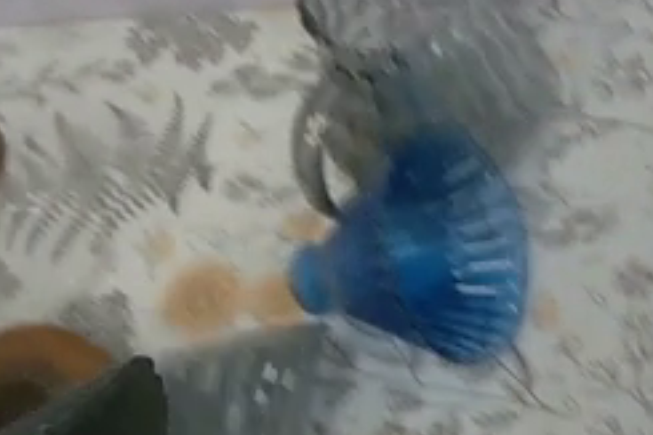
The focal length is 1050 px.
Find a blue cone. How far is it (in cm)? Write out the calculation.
Position in the image: (422, 260)
Edge pixels: (363, 199), (510, 342)
Size in the image = √((510 - 363)² + (342 - 199)²) = 205 px
True size ≈ 8.5 cm
Distance = focal length × true size / size in the image = 1050 × 8.5 / 205 = 43.5 cm
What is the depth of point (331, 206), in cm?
48.4
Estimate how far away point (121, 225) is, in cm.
52.0
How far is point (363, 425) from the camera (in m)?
0.431
